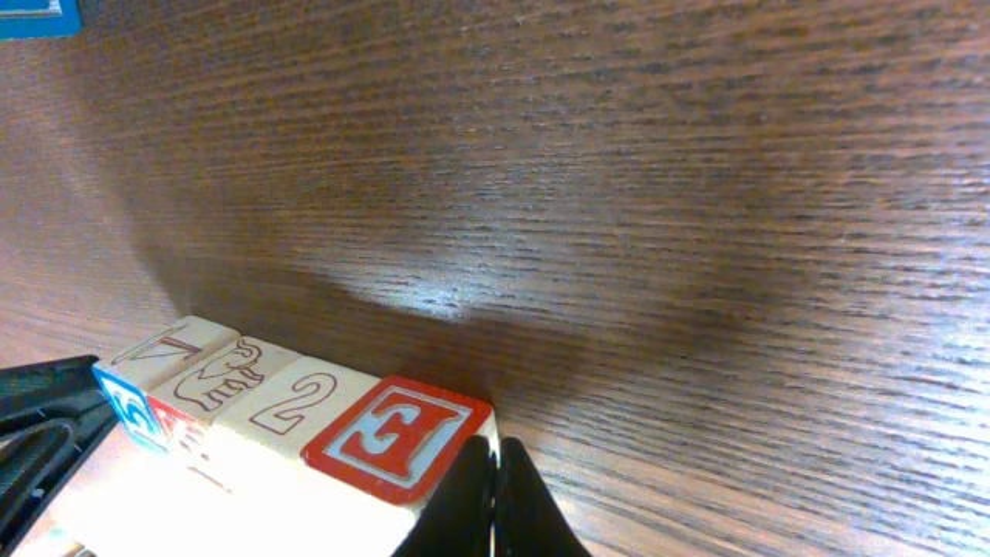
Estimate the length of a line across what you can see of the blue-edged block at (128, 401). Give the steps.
True span ~ 2.5 cm
Edges: (111, 374), (159, 450)
Span in the image = sqrt((159 - 111)**2 + (450 - 374)**2) = 90 px
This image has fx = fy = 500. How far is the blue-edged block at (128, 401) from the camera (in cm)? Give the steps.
Depth = focal length * true span / span in the image = 500 * 2.5 / 90 = 13.9 cm
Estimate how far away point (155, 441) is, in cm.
14.0
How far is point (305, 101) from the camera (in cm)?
9.6
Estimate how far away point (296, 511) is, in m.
0.108
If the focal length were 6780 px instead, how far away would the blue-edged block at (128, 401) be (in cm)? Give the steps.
Depth = focal length * true span / span in the image = 6780 * 2.5 / 90 = 188.3 cm
